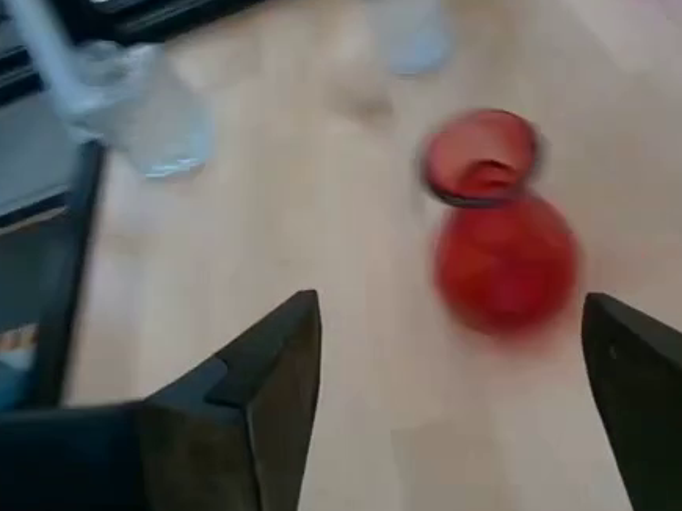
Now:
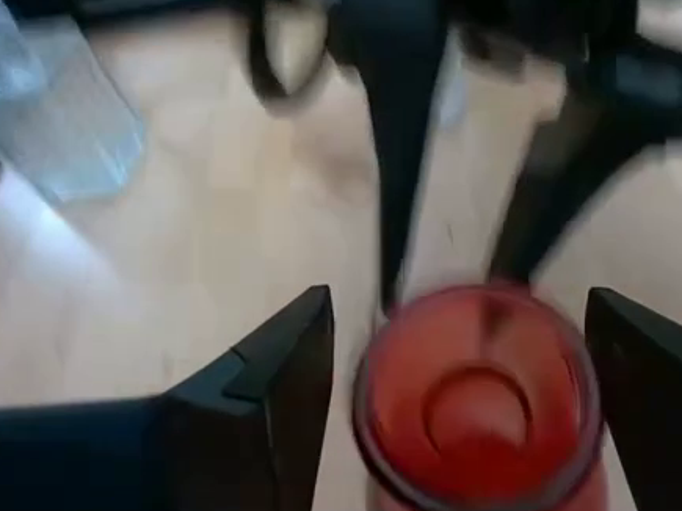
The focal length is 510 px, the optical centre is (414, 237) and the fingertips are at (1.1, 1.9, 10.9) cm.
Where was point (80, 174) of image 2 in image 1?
[173, 154]
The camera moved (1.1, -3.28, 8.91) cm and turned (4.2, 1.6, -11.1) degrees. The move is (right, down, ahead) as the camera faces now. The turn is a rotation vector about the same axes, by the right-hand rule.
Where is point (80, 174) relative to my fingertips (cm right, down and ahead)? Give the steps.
Same point in image 1: (173, 154)
Lens distortion: small
With the camera's turn undone = (173, 154) rotated by (-4.2, -1.6, 11.1) degrees = (176, 145)
Shift in x = 176 - 80 = 96 px
Pixels from centre = 176 - 414 = -238 px
Depth = (focal length * move right - pixels from centre * move ahead) / shift = (510 * 1.1 - (-238) * 8.91) / 96 = (561 - (-2120.58)) / 96 = 2681.58 / 96 = 27.9 cm
Right of the camera: about -18.5 cm
Down from the camera: about -3.5 cm
From the fingertips = (right, down, depth) - fingertips = (-18.5, -3.5, 27.9) - (1.1, 1.9, 10.9) = (-19.6, -5.4, 17.0) cm
Is that point where the fingertips would close? no
